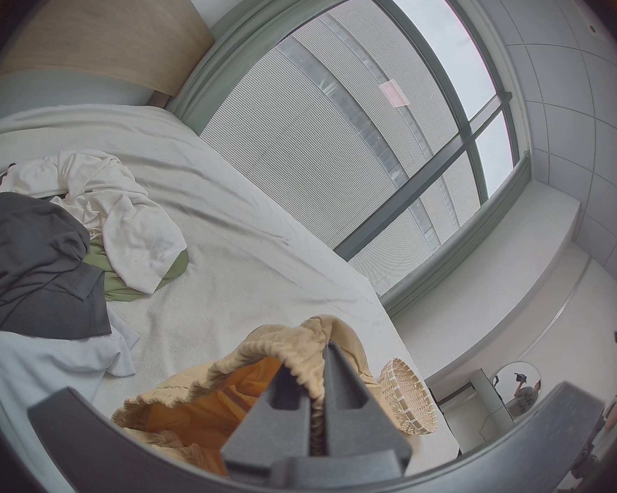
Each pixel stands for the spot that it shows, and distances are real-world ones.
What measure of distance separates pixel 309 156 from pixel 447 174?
1182 mm

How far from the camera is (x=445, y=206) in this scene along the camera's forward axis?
1.39 m

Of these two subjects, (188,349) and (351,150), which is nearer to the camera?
(188,349)

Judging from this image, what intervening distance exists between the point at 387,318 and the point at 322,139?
50.32 inches

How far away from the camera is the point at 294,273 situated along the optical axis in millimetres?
596

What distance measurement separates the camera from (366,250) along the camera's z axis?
146.7cm

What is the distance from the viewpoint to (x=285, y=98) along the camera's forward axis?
2.963 ft

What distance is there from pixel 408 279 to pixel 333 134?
1.46 meters

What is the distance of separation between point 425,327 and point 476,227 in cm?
115.3

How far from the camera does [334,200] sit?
1.32 metres

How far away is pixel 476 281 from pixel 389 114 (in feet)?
5.82

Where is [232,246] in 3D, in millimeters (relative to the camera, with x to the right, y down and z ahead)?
(-194, 0, 441)

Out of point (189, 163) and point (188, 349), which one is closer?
point (188, 349)

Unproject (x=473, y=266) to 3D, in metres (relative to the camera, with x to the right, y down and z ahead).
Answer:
(1.769, 0.212, 1.489)

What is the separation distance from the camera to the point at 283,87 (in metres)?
0.86

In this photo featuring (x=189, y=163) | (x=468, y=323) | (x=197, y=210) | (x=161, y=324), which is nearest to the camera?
(x=161, y=324)

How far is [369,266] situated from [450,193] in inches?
40.33

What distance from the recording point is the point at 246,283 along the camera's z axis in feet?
1.27

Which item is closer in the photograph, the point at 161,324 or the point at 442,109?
the point at 161,324

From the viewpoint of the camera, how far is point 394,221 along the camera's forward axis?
1368 millimetres

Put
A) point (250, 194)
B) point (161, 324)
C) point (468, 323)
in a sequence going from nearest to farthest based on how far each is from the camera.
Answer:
1. point (161, 324)
2. point (250, 194)
3. point (468, 323)

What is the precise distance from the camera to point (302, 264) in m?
0.70

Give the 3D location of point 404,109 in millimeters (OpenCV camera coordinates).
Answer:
(697, -1008, 1018)
